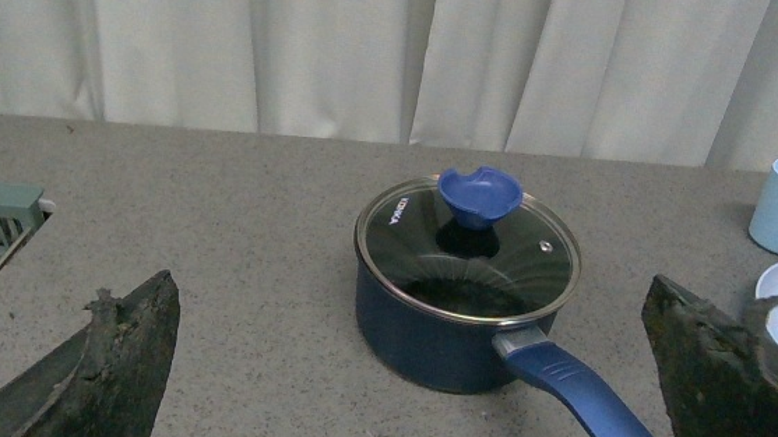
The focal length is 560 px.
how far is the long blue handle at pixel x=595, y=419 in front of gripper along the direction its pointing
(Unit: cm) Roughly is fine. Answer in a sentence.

Along the gripper's pointing direction, the long blue handle at pixel x=595, y=419 lies ahead of the fingertips by 11 cm.

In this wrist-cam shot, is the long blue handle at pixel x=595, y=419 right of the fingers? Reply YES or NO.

YES.

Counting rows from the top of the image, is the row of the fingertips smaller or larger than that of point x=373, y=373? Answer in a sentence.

The row number is smaller for the fingertips.

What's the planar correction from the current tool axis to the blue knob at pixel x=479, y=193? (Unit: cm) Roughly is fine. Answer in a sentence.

The gripper should go 8 cm to the right and 14 cm down.

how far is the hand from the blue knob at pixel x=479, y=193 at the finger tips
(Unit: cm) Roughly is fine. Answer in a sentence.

Right now, the blue knob at pixel x=479, y=193 is 32 cm from the gripper tips.

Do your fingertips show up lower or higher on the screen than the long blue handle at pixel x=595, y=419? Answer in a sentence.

The fingertips are higher in the camera image.

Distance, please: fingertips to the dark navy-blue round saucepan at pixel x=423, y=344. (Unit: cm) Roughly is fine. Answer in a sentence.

The dark navy-blue round saucepan at pixel x=423, y=344 is located 30 cm from the end effector's fingertips.

